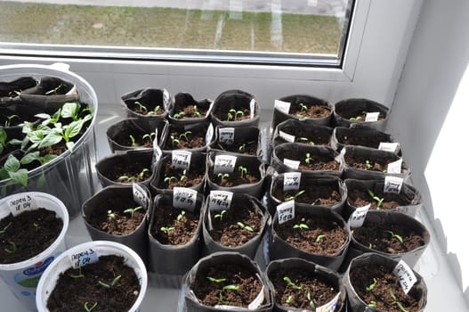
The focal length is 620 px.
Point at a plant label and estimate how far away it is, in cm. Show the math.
Location: (405, 275)
Edge pixels: (400, 260), (409, 290)
Size in the image = √((409 − 400)² + (290 − 260)²) = 31 px
True size ≈ 3.0 cm
Depth = focal length × true size / size in the image = 620 × 3.0 / 31 = 60.0 cm
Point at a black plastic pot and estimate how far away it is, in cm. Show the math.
Location: (296, 252)
Edge pixels: (271, 242), (350, 237)
Size in the image = √((350 − 271)² + (242 − 237)²) = 79 px
True size ≈ 7.9 cm
Depth = focal length × true size / size in the image = 620 × 7.9 / 79 = 62.0 cm
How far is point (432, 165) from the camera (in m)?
0.726
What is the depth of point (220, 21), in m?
0.804
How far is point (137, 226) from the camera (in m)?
0.627
